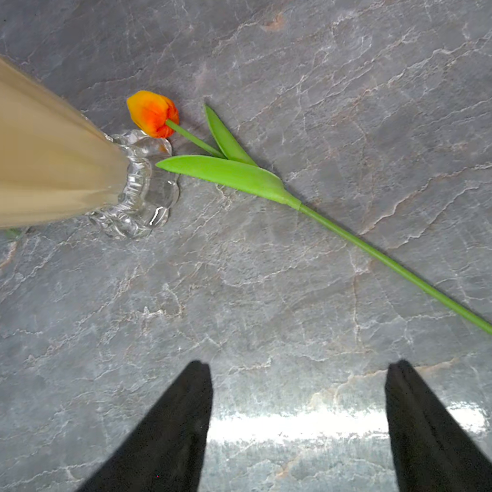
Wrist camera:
> In a list sorted by decreasing x-coordinate, would an object exactly at the image centre come after or before the orange bloom?
before
> If the image were cropped to keep only x < width / 2, would the orange bloom be cut out?
no
